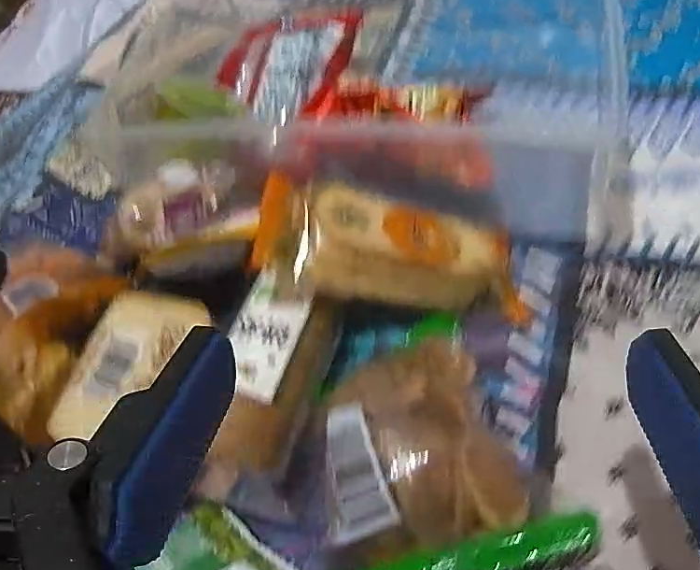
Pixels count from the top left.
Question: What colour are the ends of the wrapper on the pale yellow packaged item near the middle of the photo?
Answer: The ends of that wrapper are orange.

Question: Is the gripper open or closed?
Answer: Wide open

Question: Who is nearer to the camera, the green wrapper at (463, 561) or the spot at (538, 168)? Tell me briefly.
Answer: Should be the green wrapper.

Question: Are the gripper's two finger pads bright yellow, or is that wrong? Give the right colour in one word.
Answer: Blue

